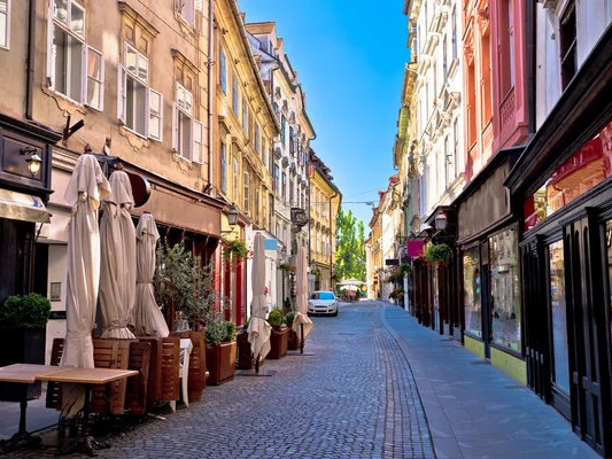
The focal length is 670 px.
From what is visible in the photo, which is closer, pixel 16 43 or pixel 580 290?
pixel 580 290

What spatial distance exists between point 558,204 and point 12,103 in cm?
800

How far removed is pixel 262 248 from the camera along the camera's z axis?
14.8 metres

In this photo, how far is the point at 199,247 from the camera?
1985 centimetres

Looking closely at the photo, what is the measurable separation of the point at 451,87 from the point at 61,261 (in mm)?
13930

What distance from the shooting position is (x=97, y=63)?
41.8 ft

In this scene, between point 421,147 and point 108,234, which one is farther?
point 421,147

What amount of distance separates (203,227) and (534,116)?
1085 centimetres

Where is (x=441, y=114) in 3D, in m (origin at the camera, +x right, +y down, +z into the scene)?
(4.72, -4.02, 23.32)

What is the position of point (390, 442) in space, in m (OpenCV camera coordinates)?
(0.94, 2.37, 7.43)

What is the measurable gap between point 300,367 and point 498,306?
171 inches

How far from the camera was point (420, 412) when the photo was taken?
9.28 m

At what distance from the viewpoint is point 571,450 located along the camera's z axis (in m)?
7.03

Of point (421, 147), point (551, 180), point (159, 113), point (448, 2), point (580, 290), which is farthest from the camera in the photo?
point (421, 147)

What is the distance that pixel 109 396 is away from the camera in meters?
7.55

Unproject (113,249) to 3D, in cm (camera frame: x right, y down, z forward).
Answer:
(-245, 26, 847)

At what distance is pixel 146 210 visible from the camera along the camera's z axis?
15.2m

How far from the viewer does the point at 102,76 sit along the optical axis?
12827 mm

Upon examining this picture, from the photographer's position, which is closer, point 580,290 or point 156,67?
point 580,290

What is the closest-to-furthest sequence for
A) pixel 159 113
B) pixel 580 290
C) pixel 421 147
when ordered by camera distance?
1. pixel 580 290
2. pixel 159 113
3. pixel 421 147

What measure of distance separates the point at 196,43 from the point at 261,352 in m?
10.2

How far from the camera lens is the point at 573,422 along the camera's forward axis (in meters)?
7.87

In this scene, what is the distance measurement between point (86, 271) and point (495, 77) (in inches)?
415
